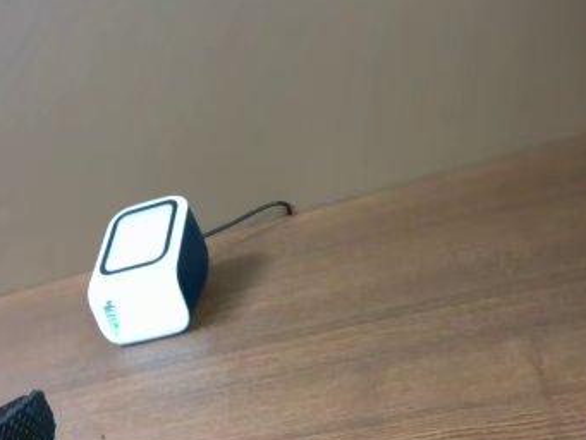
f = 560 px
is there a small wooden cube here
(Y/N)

N.

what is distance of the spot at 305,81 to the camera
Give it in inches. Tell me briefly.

In this image, the depth of the spot at 305,81 is roughly 22.9 in.

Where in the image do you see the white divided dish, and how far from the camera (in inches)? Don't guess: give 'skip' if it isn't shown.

skip

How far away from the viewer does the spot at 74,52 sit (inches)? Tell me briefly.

From where the picture was taken, the spot at 74,52 is about 23.3 in away.

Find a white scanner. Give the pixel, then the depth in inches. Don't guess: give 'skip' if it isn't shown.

143,270, 19.6 in

